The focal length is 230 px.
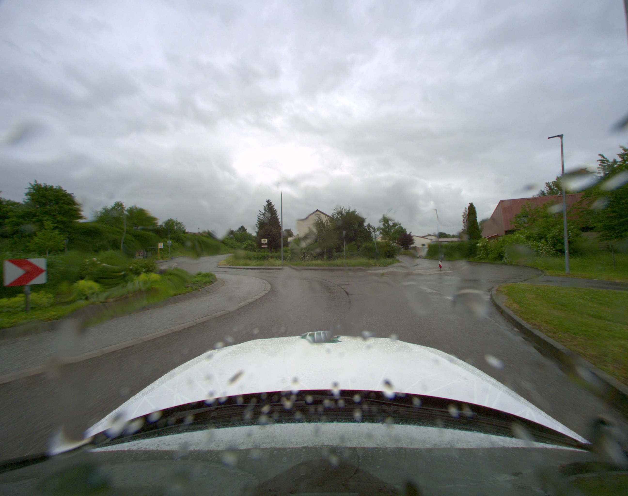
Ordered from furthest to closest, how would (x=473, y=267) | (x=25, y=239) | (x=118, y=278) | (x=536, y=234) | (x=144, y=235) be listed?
(x=144, y=235) > (x=25, y=239) > (x=536, y=234) > (x=473, y=267) > (x=118, y=278)

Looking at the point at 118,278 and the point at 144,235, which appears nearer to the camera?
the point at 118,278

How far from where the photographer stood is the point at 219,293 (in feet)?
25.0

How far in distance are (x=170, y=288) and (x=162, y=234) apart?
2955 inches

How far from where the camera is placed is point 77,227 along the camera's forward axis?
32.3 metres

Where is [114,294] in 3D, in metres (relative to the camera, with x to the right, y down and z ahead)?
(-4.96, 1.16, 5.72)

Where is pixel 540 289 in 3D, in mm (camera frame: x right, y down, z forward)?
(7528, 1423, 7960)

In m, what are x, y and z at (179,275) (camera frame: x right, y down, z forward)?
(-6.14, 1.25, 10.42)

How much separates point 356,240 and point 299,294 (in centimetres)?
2721

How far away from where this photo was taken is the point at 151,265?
11819 millimetres

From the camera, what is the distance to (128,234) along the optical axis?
45.3 m

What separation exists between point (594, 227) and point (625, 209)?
2663mm

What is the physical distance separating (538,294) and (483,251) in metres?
24.7

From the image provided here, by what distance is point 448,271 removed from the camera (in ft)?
54.1

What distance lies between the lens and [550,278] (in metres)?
12.2

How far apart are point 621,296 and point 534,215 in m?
24.8

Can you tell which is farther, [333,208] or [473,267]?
[333,208]

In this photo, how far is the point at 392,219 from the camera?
79577 mm

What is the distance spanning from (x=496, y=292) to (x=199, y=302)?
8.84 metres

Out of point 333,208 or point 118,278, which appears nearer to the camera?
point 118,278

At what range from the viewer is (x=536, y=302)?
19.4 feet

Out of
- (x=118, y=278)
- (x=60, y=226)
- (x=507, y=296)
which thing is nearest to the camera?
(x=507, y=296)

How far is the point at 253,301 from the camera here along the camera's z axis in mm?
6685
